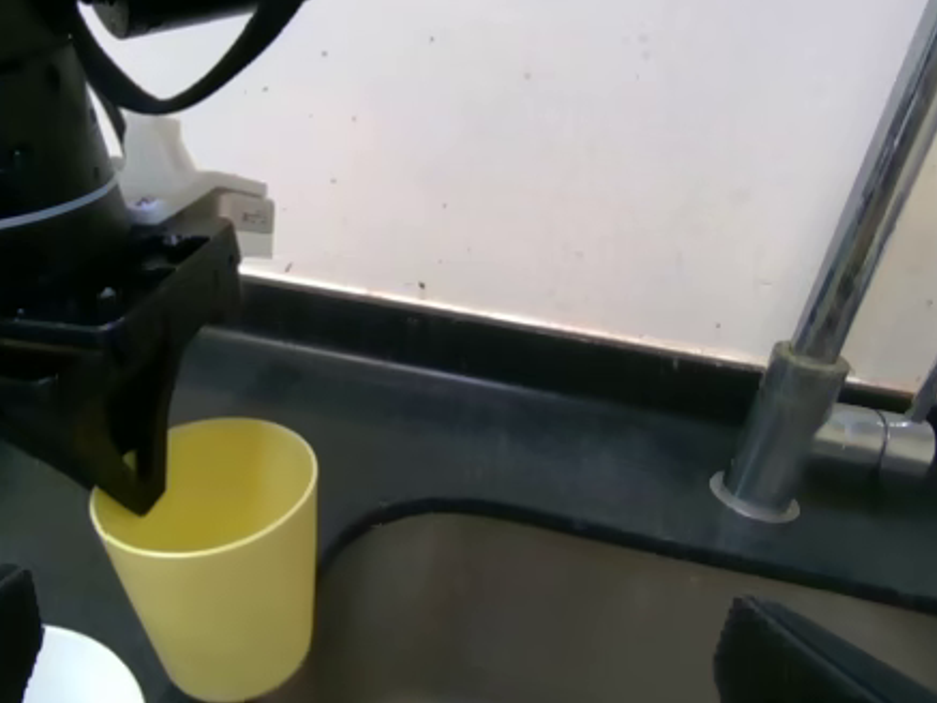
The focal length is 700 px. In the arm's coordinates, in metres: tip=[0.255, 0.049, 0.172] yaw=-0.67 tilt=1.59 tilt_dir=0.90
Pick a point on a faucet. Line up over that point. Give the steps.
Faucet: pixel (867, 258)
Going straight down, the gripper lands: below the picture
Gap right in the picture: about 0.234 m
Gap up in the picture: about 0.259 m
Picture right, in the arm's axes = (cos(yaw), sin(yaw)) = (cos(-0.67), sin(-0.67)) = (0.784, -0.621)
Picture up, in the arm's axes = (-sin(yaw), cos(yaw)) = (0.621, 0.784)
Move = gap right * picture right + gap up * picture up = 0.234 * (0.784, -0.621) + 0.259 * (0.621, 0.784) = (0.344, 0.058) m
Goal = tip + move = (0.255, 0.049) + (0.344, 0.058) = (0.599, 0.107) m
Length of the move = sqrt(0.344^2 + 0.058^2) = 0.349 m
Lined up before the move (within 0.02 m)? 0.349 >= 0.02, so no
